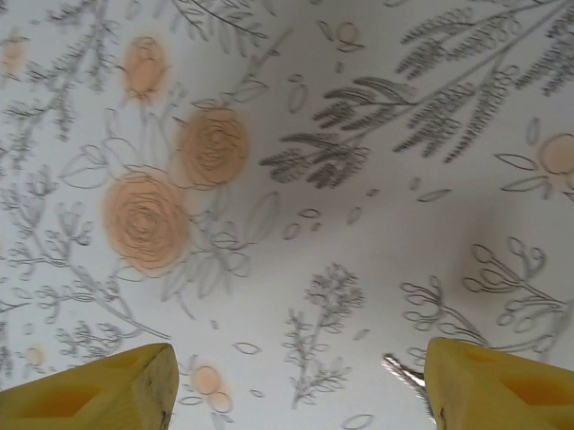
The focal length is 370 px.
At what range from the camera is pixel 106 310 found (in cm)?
15.6

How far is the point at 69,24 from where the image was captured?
0.469ft

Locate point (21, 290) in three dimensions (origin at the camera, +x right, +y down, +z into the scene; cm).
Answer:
(-12.3, 3.5, 17.3)

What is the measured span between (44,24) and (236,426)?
0.571ft

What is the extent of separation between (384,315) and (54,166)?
0.469 ft

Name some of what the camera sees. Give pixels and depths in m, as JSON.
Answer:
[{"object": "table", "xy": [370, 132], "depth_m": 0.110}]

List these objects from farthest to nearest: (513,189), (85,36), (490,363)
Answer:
(85,36) > (513,189) > (490,363)

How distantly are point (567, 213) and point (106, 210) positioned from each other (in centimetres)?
15.6

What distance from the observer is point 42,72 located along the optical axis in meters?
0.151

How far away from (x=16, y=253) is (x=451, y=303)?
0.184 meters

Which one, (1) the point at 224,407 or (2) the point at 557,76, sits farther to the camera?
(1) the point at 224,407

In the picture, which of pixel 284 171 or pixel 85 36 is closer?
pixel 284 171

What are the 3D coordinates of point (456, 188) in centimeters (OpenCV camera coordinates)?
(4.8, -0.8, 10.4)

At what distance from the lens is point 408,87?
0.344 ft

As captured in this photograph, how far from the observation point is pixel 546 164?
9.5cm

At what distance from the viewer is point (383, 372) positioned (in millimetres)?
118

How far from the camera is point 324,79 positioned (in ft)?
0.370

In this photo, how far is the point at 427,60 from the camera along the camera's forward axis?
0.335ft
